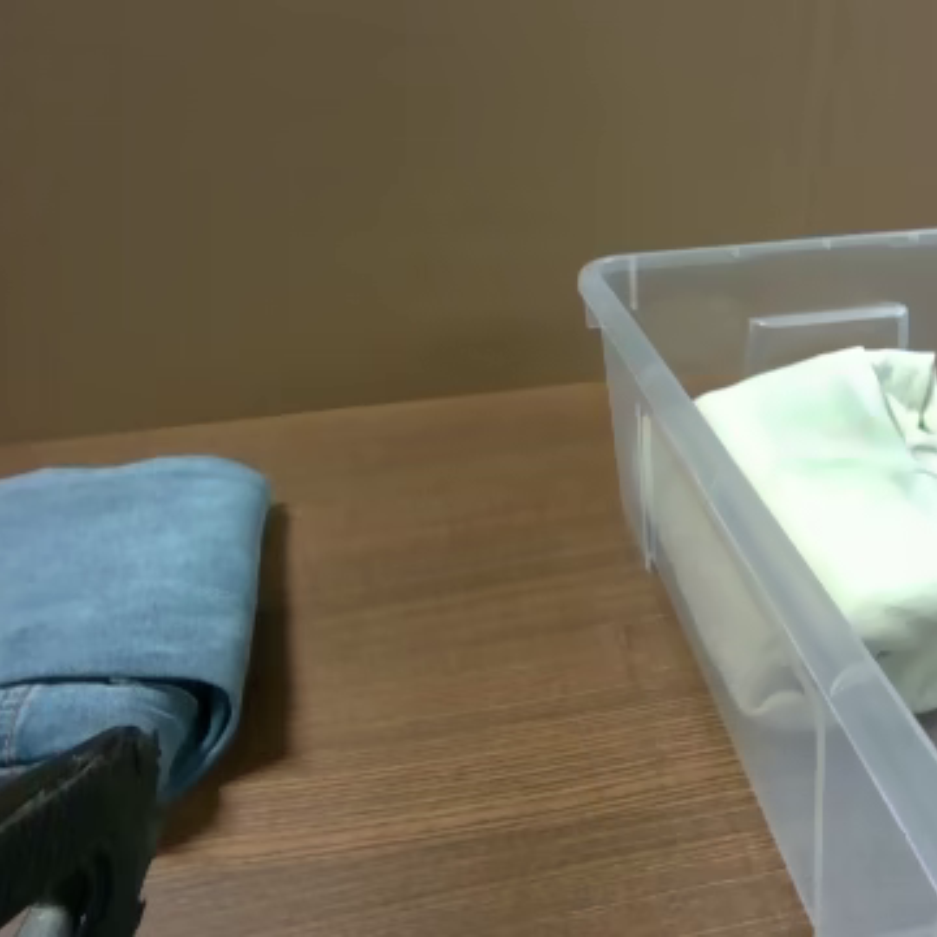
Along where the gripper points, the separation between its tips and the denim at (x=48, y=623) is 201 mm.
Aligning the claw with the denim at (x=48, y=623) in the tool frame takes 210 mm left and 129 mm down.
